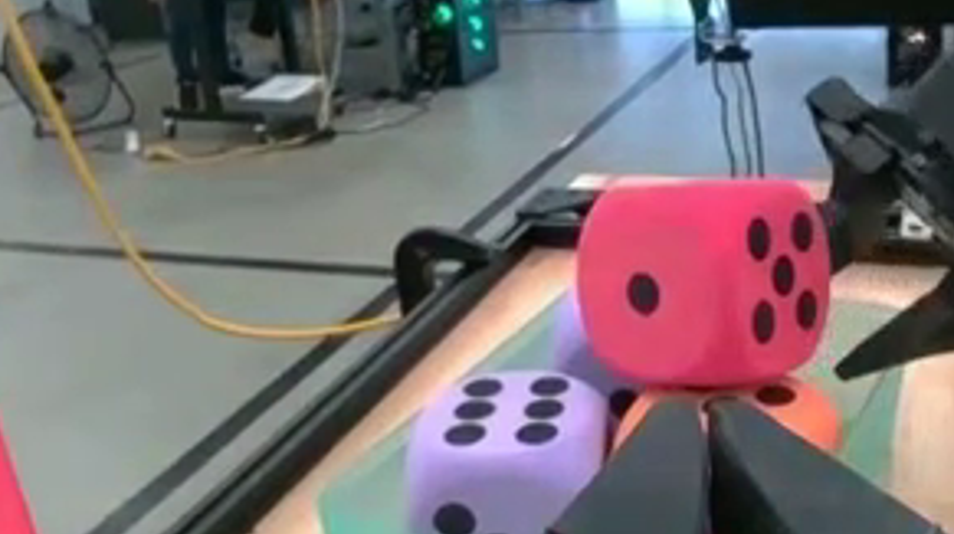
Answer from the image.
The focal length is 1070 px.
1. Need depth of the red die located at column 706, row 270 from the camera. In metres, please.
0.401
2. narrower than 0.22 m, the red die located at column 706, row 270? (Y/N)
Y.
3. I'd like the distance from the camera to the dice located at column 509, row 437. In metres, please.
0.412
